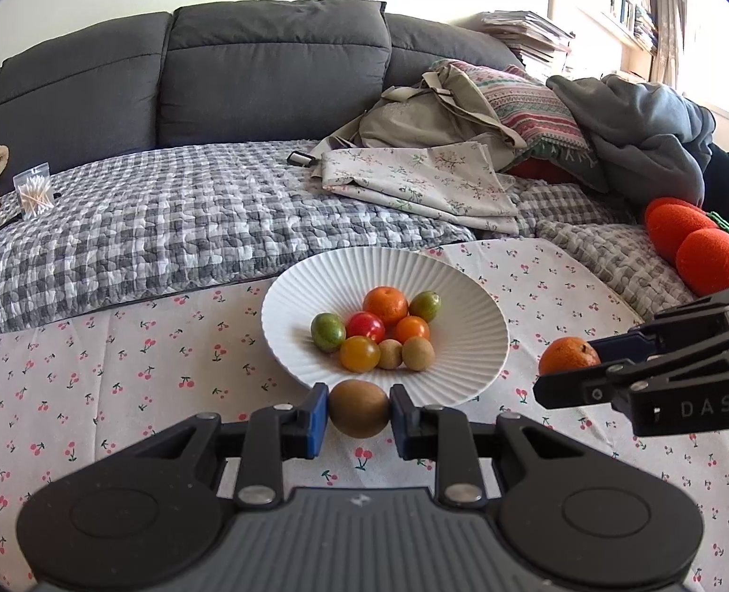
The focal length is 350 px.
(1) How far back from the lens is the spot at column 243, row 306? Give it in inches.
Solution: 13.6 inches.
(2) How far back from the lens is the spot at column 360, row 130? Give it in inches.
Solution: 29.5 inches.
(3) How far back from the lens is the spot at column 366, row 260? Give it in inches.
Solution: 15.0 inches.
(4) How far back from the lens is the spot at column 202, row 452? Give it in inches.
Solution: 2.8 inches.
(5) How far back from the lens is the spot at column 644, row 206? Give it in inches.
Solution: 23.8 inches.
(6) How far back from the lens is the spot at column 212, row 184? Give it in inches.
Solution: 17.9 inches.
